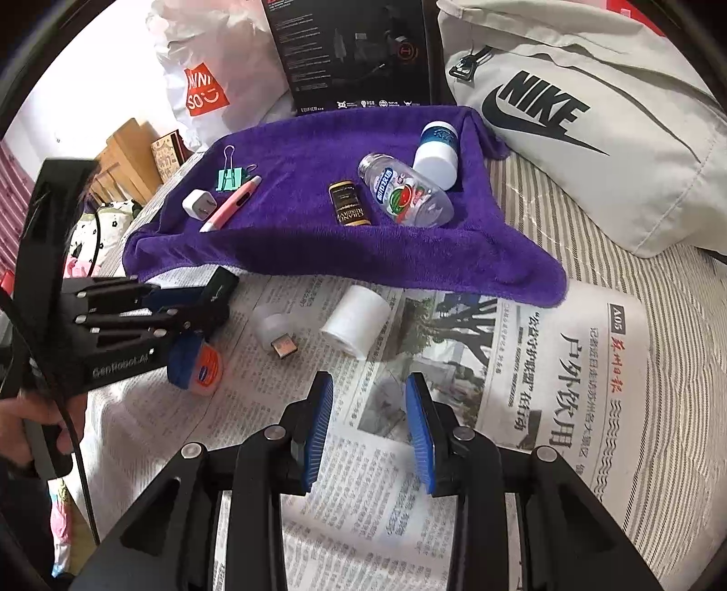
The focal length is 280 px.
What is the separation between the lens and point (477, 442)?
0.236 ft

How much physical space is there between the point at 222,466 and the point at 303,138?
339 millimetres

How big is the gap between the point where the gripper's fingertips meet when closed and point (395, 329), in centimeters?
4.3

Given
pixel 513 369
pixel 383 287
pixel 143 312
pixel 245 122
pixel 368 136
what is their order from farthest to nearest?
pixel 245 122, pixel 368 136, pixel 143 312, pixel 383 287, pixel 513 369

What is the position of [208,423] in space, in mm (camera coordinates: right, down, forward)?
(-103, 73, 147)

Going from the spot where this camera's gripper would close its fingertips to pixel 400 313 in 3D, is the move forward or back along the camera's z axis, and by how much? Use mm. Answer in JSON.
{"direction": "forward", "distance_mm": 37}

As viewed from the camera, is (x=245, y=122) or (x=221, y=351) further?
(x=245, y=122)

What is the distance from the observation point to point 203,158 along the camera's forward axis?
28.0cm

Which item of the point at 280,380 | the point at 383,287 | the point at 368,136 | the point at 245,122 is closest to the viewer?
the point at 280,380

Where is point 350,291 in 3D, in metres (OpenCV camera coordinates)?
(-0.010, -0.009, 0.146)

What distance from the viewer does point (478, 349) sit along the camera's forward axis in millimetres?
147

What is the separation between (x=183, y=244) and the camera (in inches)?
7.66

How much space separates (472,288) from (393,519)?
13.7 centimetres

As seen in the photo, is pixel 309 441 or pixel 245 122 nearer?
pixel 309 441

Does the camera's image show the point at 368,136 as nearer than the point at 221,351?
No

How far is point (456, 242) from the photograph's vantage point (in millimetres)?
142

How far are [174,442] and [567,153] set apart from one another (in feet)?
1.21

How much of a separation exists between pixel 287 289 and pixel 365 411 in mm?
100

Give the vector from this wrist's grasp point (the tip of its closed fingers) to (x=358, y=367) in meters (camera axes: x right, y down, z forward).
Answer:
(-0.007, -0.004, 0.025)

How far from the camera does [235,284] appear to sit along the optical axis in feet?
0.62

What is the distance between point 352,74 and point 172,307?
0.35 m

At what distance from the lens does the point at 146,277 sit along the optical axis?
22.9 centimetres

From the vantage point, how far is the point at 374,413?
5.52 inches

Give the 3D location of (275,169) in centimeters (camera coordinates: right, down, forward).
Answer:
(-10.5, -15.5, 27.0)

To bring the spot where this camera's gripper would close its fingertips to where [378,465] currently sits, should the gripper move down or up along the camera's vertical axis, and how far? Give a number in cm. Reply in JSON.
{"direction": "down", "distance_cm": 4.2}

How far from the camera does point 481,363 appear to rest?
0.467ft

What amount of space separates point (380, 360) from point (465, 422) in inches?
2.27
